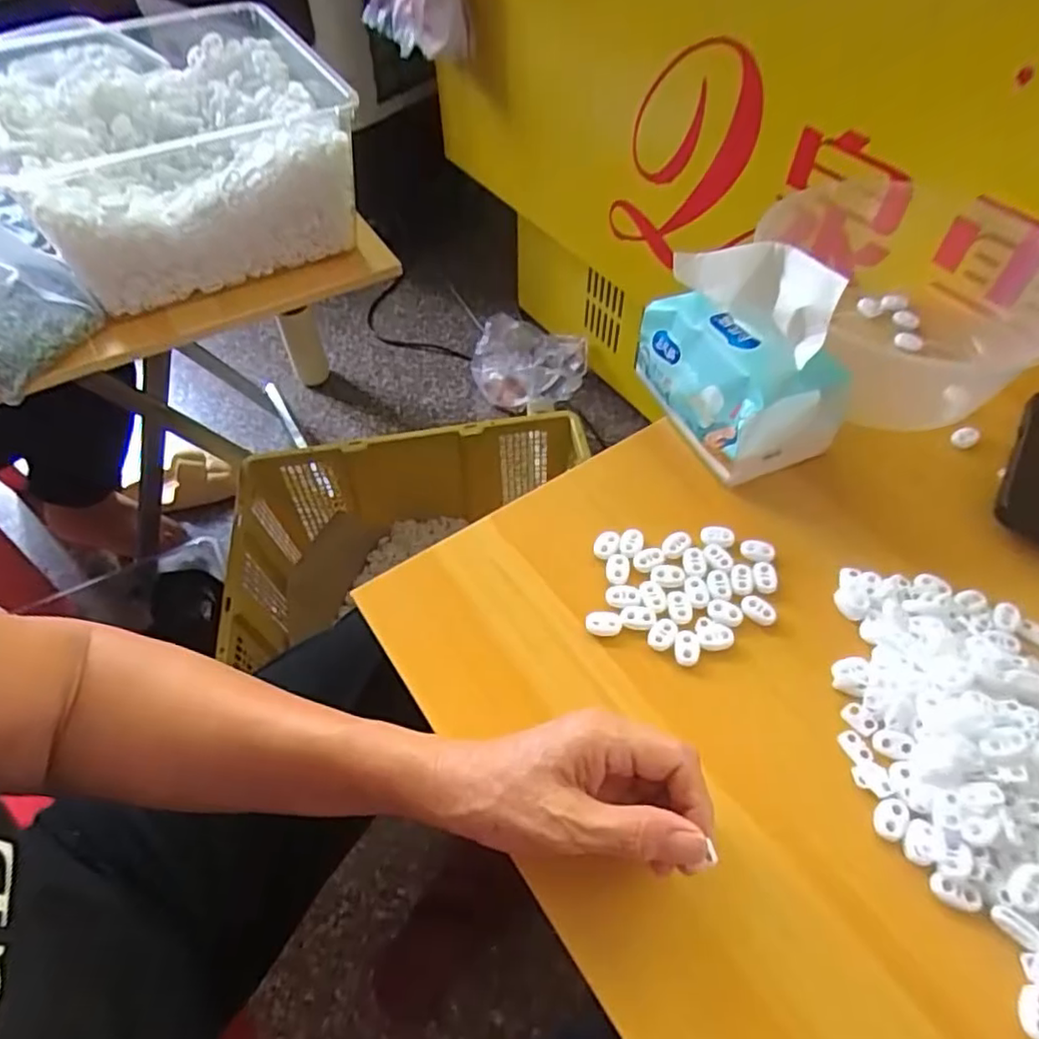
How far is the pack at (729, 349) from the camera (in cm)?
47.4
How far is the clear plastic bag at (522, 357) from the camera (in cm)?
131.7
